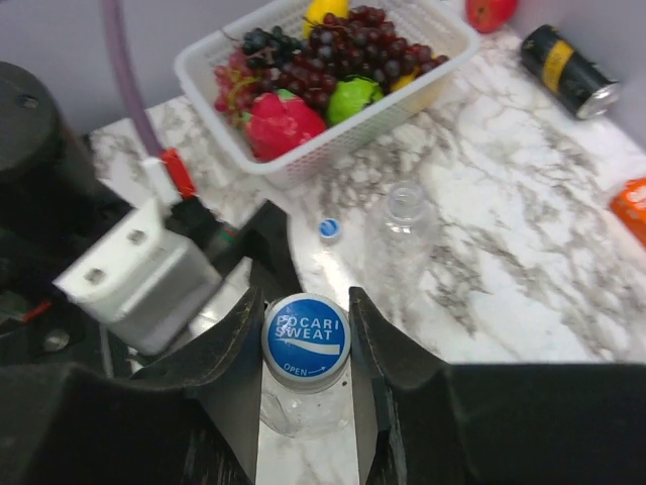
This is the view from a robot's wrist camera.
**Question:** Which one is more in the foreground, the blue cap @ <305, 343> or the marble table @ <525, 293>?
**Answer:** The blue cap.

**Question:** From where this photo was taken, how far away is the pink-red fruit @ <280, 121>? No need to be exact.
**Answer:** Approx. 49 centimeters.

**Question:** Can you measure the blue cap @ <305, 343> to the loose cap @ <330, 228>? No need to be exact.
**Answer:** Approx. 39 centimeters.

